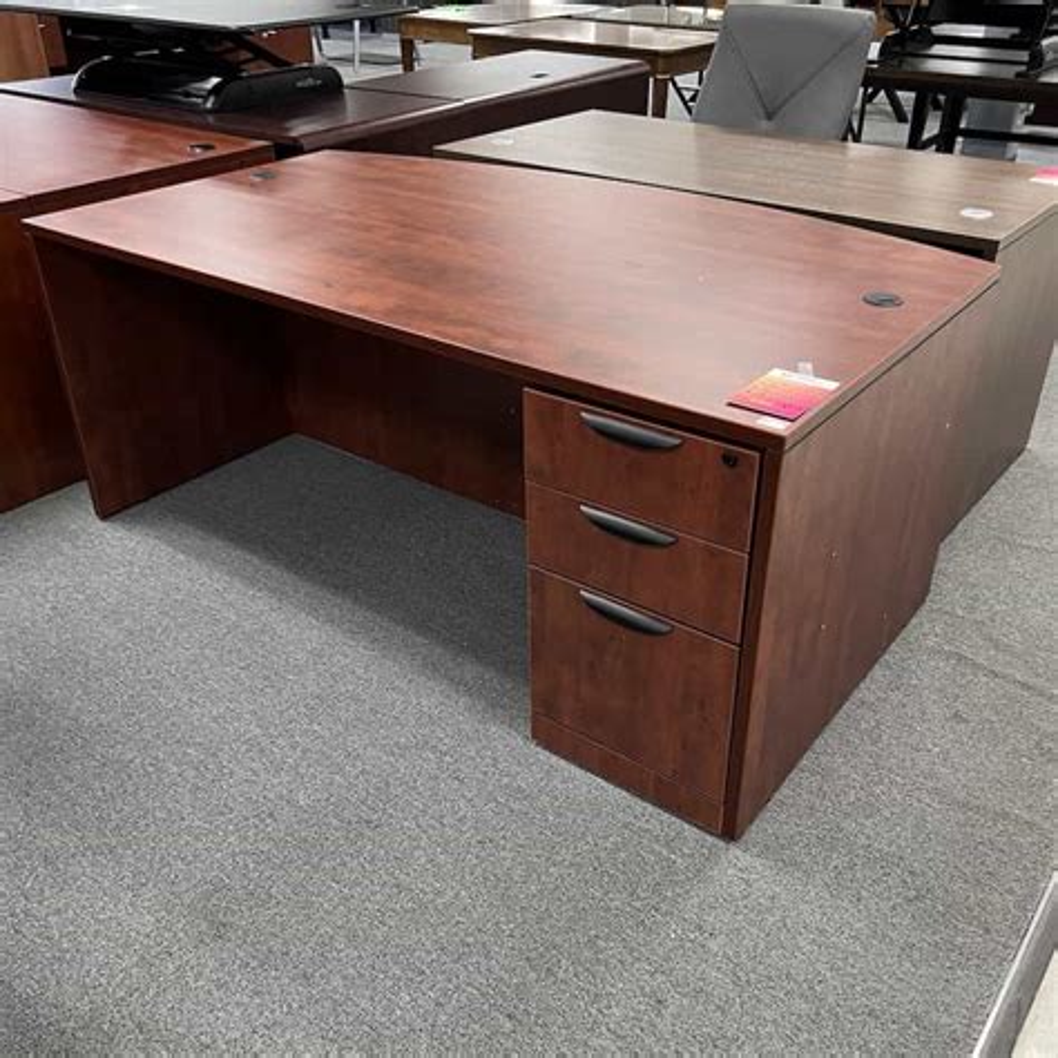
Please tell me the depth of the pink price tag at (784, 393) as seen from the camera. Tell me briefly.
The estimated depth of the pink price tag at (784, 393) from the camera is 7.0 ft.
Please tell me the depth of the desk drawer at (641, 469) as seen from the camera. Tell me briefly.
The estimated depth of the desk drawer at (641, 469) from the camera is 7.2 ft.
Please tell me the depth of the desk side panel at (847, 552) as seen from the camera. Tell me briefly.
The estimated depth of the desk side panel at (847, 552) from the camera is 7.8 ft.
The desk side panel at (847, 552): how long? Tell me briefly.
The estimated length of the desk side panel at (847, 552) is 2.9 ft.
